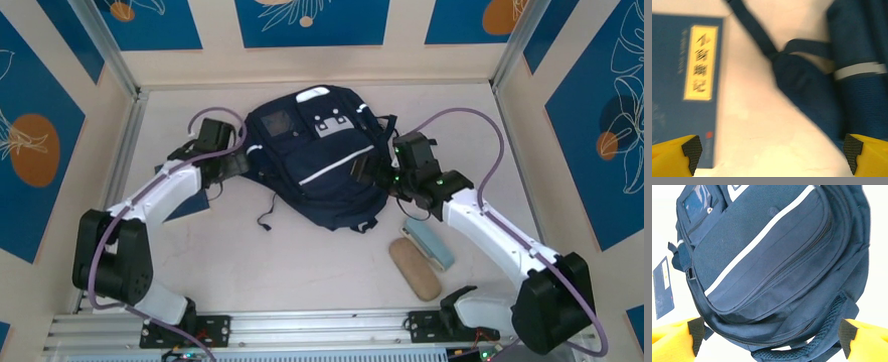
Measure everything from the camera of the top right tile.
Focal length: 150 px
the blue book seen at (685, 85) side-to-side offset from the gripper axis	105 mm to the left
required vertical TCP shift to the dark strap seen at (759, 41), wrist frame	45 mm up
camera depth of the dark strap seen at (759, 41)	194 mm
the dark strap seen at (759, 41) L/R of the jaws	left
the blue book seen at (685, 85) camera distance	175 mm
